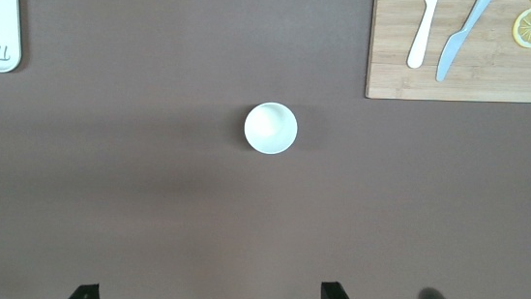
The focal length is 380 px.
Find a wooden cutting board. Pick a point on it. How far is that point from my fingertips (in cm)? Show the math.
Where the fingertips would meet: at (210, 288), depth ≈ 16.4 cm
Wooden cutting board: at (491, 69), depth ≈ 59.1 cm
Ahead = object depth − fingertip depth = 59.1 − 16.4 = 42.7 cm
Right of the fingertips ≈ 42.0 cm
Down from the fingertips ≈ -19.3 cm
Total distance = √(ahead² + right² + down²) = √(42.7² + 42.0² + (-19.3)²) = 62.9 cm
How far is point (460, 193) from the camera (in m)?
0.649
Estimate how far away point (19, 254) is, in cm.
70.0
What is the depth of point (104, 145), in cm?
64.6
